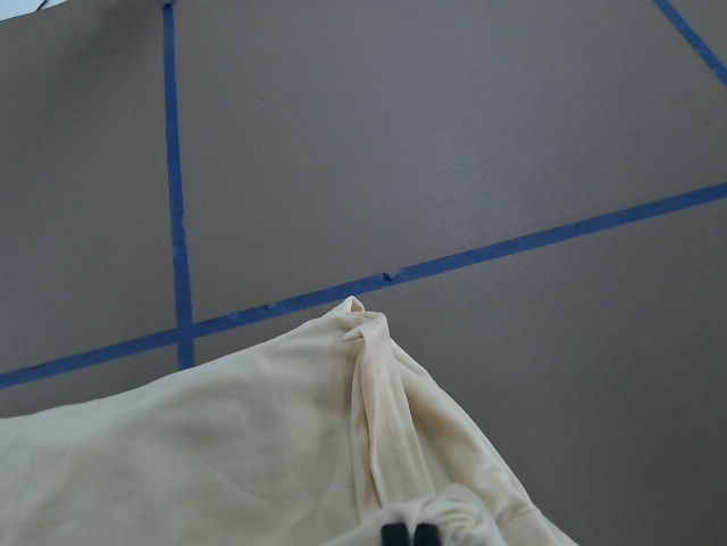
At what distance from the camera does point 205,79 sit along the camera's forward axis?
1.445 feet

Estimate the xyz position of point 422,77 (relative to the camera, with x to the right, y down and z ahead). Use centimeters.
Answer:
(4.4, -14.9, 40.6)

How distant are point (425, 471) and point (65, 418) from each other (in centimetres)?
20.8

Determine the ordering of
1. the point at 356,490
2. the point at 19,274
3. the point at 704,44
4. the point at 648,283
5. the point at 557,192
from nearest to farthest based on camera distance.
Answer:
the point at 356,490, the point at 648,283, the point at 557,192, the point at 19,274, the point at 704,44

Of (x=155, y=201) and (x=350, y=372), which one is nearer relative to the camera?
(x=350, y=372)

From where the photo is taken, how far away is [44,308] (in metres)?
0.345

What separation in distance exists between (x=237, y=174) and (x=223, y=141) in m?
0.038

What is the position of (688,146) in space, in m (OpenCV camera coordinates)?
(0.212, -0.082, 0.342)

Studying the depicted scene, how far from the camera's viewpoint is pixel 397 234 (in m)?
0.337

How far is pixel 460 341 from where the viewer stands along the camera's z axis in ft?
0.972

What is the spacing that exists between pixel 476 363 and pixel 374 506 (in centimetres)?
9.2

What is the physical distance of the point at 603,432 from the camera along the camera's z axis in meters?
0.263

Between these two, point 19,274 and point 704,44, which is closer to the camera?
point 19,274

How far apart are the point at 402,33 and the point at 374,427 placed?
32.9 centimetres

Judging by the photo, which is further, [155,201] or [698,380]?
[155,201]

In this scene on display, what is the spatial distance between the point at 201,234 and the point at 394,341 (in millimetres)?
155

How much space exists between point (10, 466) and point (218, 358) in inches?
4.91

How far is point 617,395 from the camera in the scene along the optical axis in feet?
0.889

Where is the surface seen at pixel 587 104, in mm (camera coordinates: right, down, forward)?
(158, -118, 371)

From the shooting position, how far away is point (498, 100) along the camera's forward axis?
38.4cm

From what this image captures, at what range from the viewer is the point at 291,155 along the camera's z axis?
38.4 centimetres

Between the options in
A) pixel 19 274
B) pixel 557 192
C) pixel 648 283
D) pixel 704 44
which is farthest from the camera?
pixel 704 44

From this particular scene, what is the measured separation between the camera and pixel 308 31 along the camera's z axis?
454 mm
